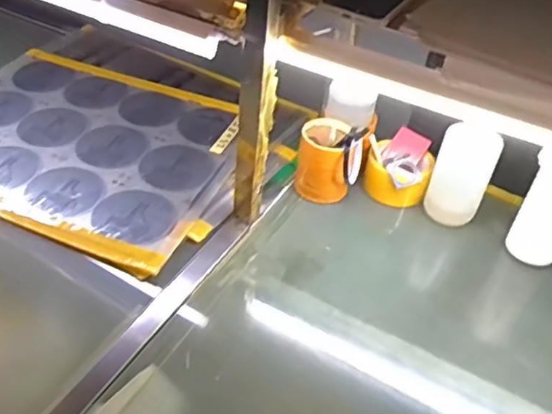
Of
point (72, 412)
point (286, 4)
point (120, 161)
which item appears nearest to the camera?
point (72, 412)

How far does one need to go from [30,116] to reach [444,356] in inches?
29.14

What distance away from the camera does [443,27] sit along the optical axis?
3.617 ft

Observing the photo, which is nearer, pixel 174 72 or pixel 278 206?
pixel 278 206

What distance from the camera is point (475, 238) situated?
0.89 meters

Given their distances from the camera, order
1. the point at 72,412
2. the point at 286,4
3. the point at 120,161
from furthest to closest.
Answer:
the point at 120,161
the point at 286,4
the point at 72,412

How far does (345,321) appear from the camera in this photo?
74.2cm

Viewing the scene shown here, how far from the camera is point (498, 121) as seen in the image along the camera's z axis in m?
0.81

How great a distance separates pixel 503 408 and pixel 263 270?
31.7 centimetres

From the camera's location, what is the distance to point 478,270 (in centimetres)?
87.9

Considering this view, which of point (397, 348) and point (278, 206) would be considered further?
point (278, 206)

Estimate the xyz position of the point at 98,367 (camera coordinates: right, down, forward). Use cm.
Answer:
(-19.9, 17.9, 63.5)

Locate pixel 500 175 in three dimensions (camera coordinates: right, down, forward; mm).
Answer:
(306, -44, 835)

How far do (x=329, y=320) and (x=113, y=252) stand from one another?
291 mm

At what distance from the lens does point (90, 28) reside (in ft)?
3.44

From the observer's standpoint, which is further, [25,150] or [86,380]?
[25,150]

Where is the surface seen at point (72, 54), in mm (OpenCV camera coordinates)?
(-396, -296, 1075)

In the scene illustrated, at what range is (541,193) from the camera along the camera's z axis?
2.651 feet

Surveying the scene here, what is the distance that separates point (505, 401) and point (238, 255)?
359 millimetres

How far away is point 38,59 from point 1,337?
569 millimetres

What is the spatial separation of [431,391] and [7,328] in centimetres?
53.4

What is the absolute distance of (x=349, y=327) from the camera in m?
0.74

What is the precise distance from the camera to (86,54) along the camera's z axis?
3.543 ft
